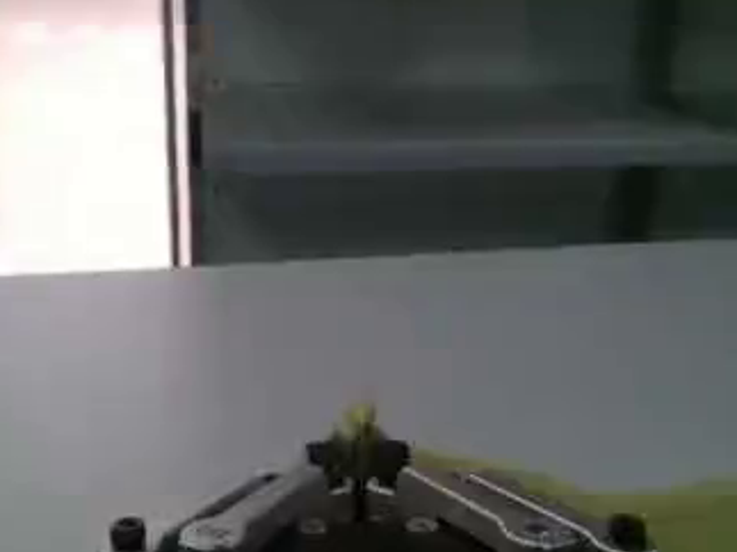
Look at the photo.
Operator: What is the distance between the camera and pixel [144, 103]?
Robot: The scene depth at pixel [144, 103] is 151 cm.
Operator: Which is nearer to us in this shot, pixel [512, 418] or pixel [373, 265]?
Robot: Pixel [512, 418] and pixel [373, 265] differ in depth, and the closer of them is pixel [512, 418].
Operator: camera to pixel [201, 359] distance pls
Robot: Relative to the camera, pixel [201, 359] sits at a depth of 39 cm.
